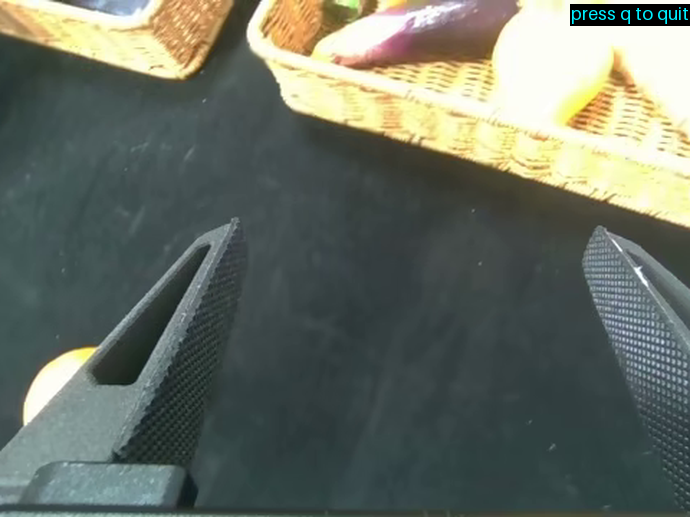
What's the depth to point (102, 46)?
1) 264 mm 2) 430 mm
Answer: 2
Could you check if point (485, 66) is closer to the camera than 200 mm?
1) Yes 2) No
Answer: 2
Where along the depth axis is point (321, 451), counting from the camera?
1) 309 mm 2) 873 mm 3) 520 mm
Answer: 1
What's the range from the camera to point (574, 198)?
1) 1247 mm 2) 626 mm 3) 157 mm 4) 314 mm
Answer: 4
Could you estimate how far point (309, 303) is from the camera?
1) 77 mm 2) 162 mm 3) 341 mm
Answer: 3
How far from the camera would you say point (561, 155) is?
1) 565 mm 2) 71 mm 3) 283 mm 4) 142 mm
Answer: 3
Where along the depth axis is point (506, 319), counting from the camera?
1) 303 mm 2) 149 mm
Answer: 1
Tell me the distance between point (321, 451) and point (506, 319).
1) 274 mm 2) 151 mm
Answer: 2
